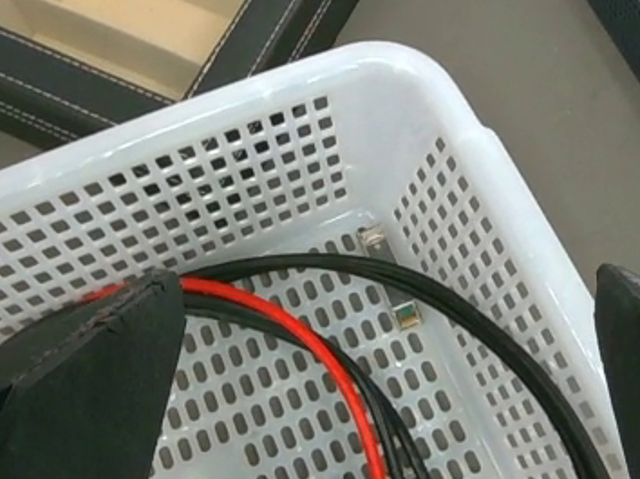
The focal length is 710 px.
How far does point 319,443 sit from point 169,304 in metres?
0.222

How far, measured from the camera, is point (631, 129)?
15.64 inches

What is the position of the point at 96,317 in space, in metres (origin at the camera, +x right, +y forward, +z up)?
(-0.036, 0.118, -0.012)

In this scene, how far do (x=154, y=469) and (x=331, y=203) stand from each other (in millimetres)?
154

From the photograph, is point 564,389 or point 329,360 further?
point 329,360

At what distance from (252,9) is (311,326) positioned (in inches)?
6.34

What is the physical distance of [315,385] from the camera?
0.356m

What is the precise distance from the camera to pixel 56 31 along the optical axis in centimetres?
40.1

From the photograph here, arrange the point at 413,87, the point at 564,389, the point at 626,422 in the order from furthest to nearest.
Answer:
the point at 413,87 > the point at 564,389 > the point at 626,422

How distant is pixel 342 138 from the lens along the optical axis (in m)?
0.320

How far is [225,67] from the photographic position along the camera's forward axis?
33.5 cm

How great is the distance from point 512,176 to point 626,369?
0.503 ft

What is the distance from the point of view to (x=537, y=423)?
298 mm

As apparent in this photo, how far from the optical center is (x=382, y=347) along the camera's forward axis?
0.359m

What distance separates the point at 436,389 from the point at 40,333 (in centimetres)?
26.6

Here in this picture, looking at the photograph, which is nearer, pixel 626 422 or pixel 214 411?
pixel 626 422

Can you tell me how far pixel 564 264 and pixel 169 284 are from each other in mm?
166

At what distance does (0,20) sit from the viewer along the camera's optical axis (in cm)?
39.2

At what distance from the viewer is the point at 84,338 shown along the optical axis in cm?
10.9

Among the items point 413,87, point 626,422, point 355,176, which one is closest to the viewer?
point 626,422

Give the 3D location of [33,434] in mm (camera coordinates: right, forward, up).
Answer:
(-36, 94, -25)

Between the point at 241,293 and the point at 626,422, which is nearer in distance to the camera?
the point at 626,422

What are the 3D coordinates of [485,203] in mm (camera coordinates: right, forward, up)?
(66, 275, 14)
